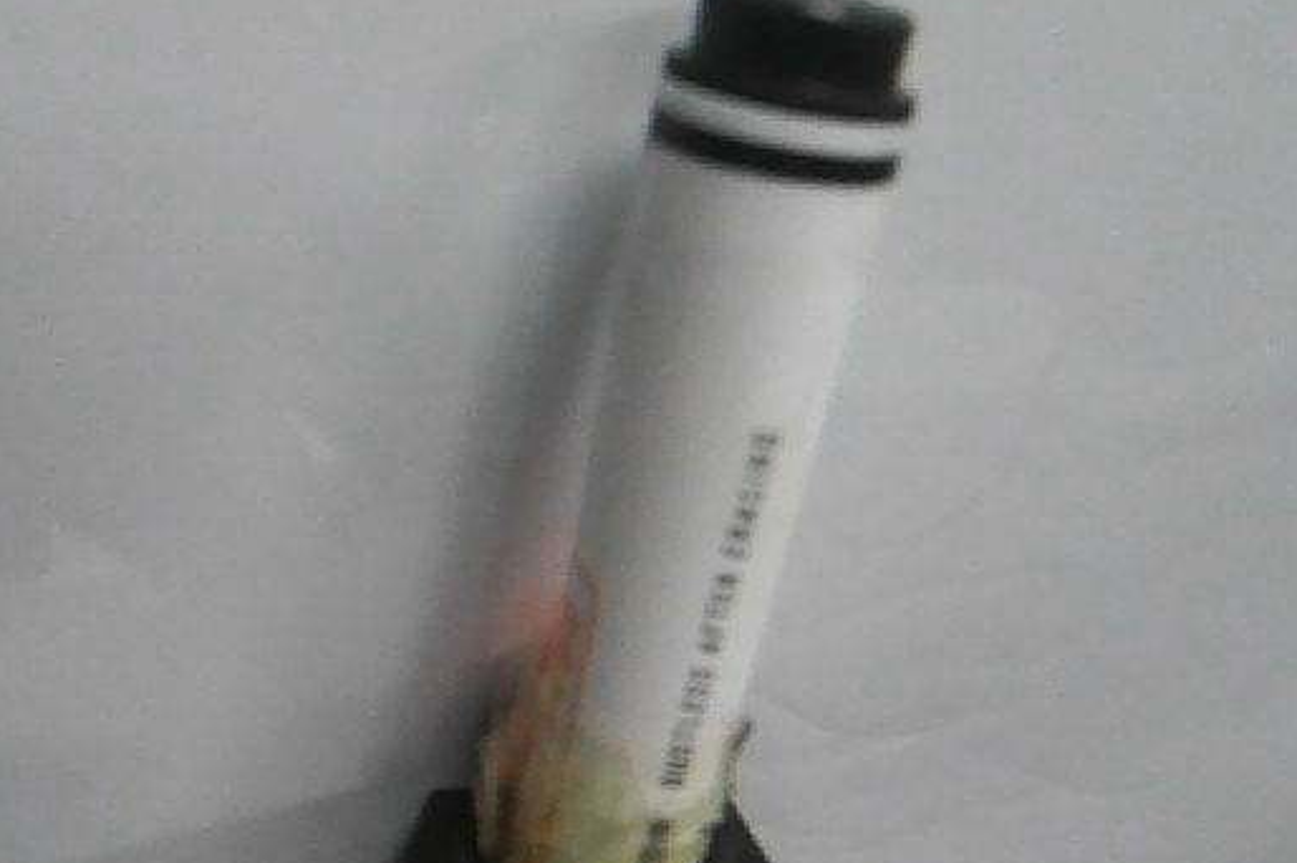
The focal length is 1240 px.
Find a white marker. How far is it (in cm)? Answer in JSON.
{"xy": [778, 112], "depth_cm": 7.0}
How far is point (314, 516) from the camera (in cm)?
9.5
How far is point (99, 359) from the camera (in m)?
0.082
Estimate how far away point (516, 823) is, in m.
0.097
